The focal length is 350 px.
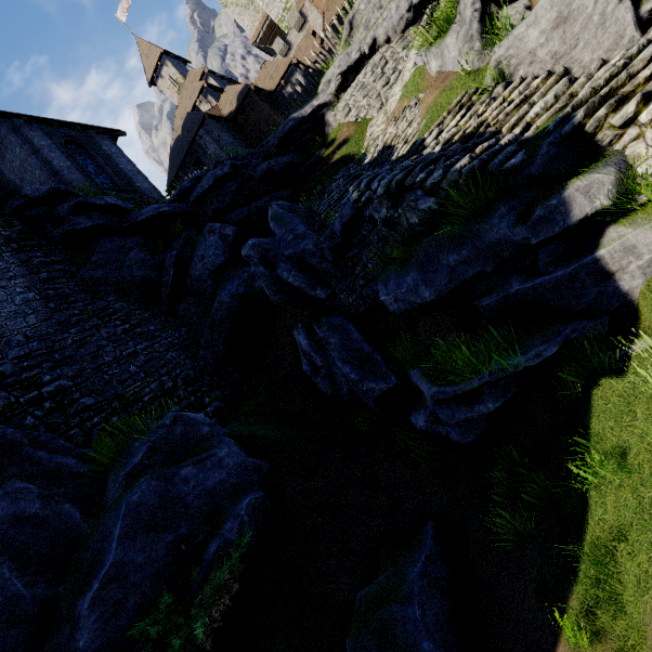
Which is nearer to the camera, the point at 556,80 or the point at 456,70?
the point at 556,80

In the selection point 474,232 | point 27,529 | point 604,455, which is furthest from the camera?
point 27,529

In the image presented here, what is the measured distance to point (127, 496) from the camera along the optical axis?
21.5 feet

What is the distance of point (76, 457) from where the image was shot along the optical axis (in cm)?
932

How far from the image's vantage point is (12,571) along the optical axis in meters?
5.75

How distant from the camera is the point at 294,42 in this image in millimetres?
40182

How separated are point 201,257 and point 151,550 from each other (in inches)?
475

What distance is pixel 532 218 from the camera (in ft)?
15.8

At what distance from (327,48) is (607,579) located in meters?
35.0

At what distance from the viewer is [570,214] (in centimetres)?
452

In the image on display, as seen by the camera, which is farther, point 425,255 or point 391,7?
point 391,7

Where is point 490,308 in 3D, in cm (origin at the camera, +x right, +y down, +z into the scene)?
(308, -33, 658)

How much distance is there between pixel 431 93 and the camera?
1000 centimetres

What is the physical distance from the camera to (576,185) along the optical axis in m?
4.41

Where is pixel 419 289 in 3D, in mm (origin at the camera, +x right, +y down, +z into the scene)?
(1869, -724, 6968)

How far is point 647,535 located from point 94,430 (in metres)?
12.7

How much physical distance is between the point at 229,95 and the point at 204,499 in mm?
31069

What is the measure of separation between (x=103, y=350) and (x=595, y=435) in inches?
570

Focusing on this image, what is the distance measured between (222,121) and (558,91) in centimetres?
2571

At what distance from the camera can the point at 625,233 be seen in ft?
14.6

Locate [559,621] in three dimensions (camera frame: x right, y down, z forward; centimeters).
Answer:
(256, 324, 384)

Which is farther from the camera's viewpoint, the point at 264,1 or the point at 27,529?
the point at 264,1

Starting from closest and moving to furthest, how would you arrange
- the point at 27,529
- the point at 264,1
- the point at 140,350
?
the point at 27,529 → the point at 140,350 → the point at 264,1
